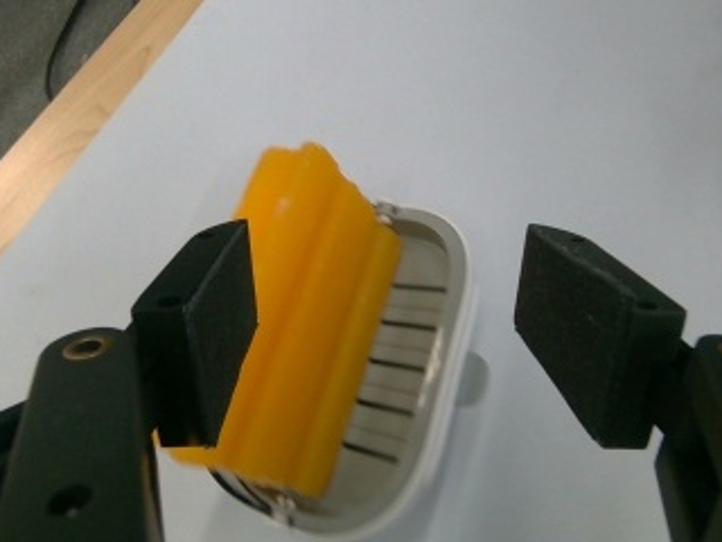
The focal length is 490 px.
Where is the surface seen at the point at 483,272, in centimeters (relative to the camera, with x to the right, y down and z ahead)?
(6.2, 0.1, 24.7)

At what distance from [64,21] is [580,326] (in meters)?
1.779

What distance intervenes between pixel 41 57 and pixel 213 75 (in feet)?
4.648

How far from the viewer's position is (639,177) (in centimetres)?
26.9

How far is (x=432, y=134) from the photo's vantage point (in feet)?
0.922

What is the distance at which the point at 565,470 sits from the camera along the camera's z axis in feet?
0.692

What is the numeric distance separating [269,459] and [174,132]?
20.5 centimetres

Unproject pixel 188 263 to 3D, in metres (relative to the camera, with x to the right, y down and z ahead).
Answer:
(-0.031, -0.001, 0.088)

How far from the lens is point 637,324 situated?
0.076 meters

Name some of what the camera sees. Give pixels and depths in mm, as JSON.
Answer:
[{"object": "white oval dish", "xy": [452, 328], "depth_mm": 196}, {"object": "orange ridged block", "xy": [314, 296], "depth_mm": 187}]

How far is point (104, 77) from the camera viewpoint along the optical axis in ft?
1.052

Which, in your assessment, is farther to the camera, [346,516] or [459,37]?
[459,37]

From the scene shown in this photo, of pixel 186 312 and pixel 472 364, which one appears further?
pixel 472 364

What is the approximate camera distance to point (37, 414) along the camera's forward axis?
0.060 m

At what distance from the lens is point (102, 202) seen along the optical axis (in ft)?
0.876

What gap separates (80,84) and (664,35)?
0.379 meters

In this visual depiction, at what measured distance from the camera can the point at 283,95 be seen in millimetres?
296

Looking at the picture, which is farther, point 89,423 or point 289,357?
point 289,357
